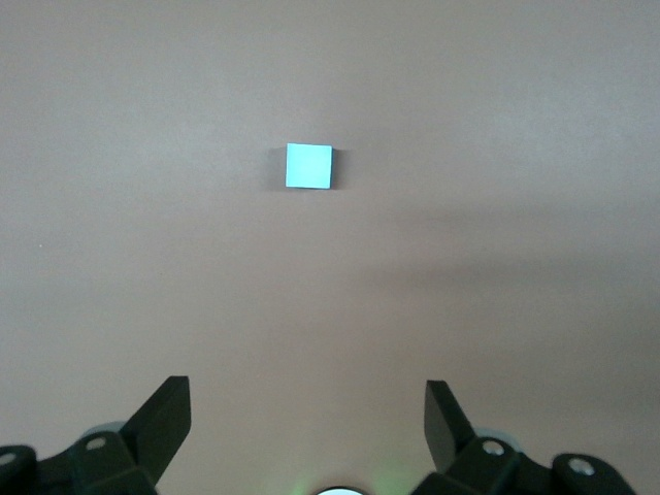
What's the camera's distance to the spot at pixel (372, 387) (centimeters)? Answer: About 67 centimetres.
What distance is the spot at pixel (538, 299) from the camera at (centimeters)? Answer: About 64 centimetres.
How far is the spot at pixel (139, 426) from me, looking through this camera (centimeters)? Answer: About 12 centimetres.
i need the depth for the spot at pixel (562, 368)
Report lengths in centimeters. Answer: About 66 centimetres.
Which has the larger depth value, the spot at pixel (626, 476) or the spot at pixel (414, 84)? Answer: The spot at pixel (626, 476).
